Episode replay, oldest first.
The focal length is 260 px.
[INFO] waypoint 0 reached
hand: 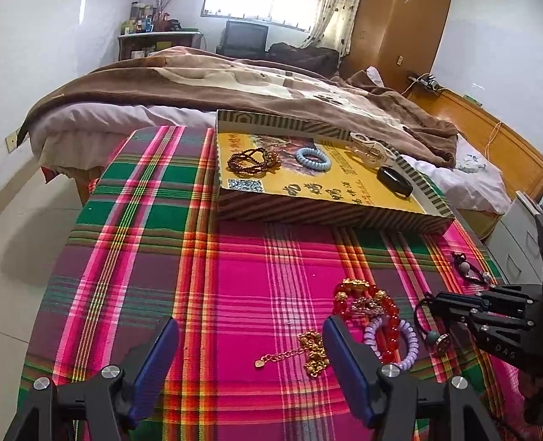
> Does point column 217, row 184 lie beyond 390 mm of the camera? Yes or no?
no
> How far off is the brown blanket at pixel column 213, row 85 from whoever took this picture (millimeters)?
797 mm or so.
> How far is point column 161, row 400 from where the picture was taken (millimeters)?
Somewhere near 109 mm.
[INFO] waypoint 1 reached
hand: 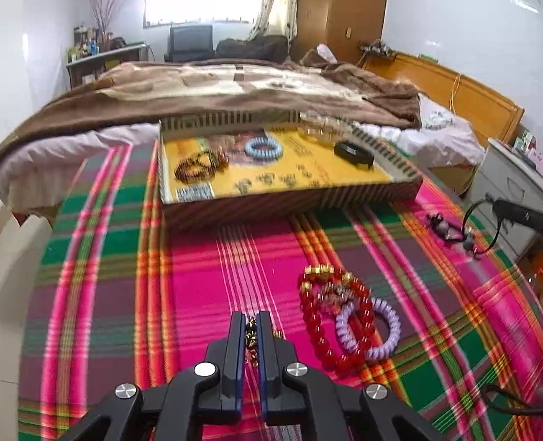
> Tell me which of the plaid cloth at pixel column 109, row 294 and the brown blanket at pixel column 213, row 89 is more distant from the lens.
I'd go with the brown blanket.
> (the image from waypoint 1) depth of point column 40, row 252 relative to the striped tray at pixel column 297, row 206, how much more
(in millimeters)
Point column 40, row 252 is farther by 496 mm.
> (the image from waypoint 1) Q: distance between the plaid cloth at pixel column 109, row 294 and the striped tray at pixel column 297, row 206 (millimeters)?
Roughly 187 mm.
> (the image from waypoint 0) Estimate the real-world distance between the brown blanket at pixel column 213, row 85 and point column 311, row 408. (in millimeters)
Estimated: 923 mm.
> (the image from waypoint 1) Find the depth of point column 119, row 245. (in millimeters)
I'd say 202 mm.
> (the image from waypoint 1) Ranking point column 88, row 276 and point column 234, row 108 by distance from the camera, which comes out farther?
The more distant is point column 234, row 108.
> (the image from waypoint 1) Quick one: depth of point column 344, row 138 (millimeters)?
Estimated at 407 mm.
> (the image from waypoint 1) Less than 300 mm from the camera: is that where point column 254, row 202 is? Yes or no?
yes
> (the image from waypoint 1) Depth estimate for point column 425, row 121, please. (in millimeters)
It's roughly 1027 mm from the lens.
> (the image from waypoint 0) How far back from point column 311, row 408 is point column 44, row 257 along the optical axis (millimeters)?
About 524 mm.
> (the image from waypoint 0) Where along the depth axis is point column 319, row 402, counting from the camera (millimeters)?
Somewhere near 129 mm.
